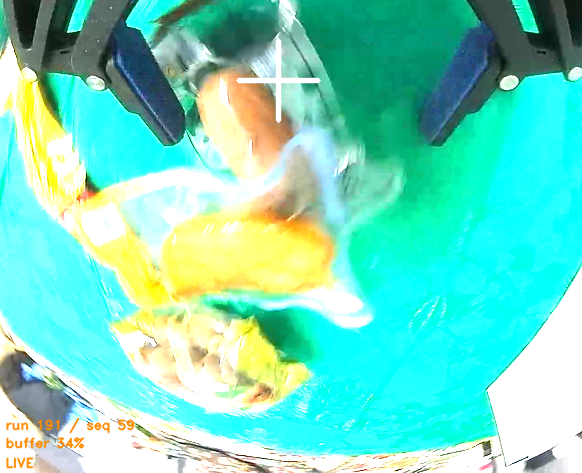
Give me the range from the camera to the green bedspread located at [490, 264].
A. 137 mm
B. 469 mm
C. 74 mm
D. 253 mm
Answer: A
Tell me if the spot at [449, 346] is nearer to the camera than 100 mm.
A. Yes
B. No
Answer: B
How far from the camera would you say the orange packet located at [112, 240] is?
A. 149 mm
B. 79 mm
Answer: A
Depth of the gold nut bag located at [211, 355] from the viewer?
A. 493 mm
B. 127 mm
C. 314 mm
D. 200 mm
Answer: B
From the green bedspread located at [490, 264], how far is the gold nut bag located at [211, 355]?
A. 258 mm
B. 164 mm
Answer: B
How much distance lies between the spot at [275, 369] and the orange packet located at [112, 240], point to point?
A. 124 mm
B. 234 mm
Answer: A
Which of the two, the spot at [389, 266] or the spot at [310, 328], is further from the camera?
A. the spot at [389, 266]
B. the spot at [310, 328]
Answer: B
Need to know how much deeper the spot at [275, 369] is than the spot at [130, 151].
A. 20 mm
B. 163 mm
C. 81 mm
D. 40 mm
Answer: A
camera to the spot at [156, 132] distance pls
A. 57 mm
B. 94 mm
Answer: B
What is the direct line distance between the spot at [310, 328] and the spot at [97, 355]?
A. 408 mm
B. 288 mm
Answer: B
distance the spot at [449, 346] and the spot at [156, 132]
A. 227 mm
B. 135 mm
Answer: A
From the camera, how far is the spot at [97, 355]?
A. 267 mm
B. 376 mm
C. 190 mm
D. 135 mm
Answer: A
